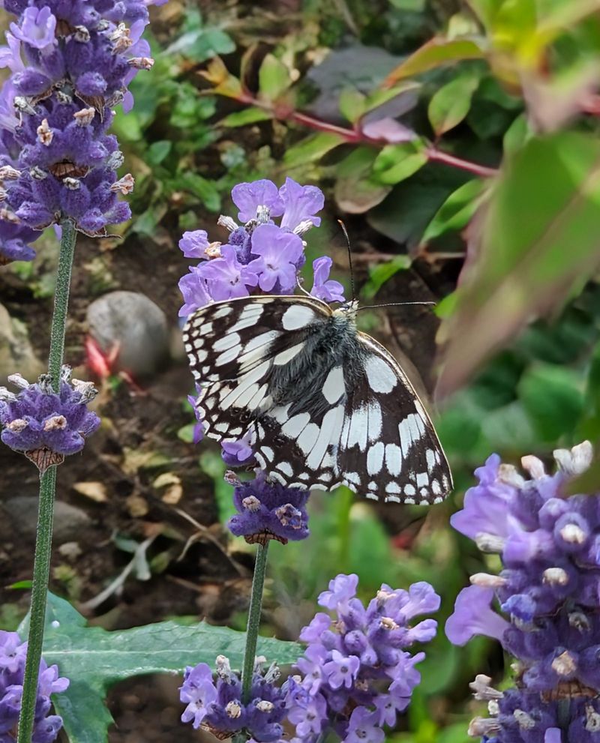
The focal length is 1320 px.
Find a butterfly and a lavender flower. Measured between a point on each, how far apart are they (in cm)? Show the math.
Butterfly: at (313, 399), depth ≈ 19.9 cm
Lavender flower: at (257, 248), depth ≈ 18.2 cm
Offset in the image plane ≈ 2.3 cm
Depth offset = 19.9 − 18.2 = 1.7 cm
Straight-line distance = √(offset in the image plane² + depth offset²) = √(2.3² + 1.7²) = 2.9 cm
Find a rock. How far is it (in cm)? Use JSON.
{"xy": [130, 331], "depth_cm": 36.2}
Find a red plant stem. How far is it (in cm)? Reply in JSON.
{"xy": [358, 136], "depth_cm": 33.6}
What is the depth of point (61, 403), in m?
0.181
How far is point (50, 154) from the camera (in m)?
0.172
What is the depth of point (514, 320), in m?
0.097
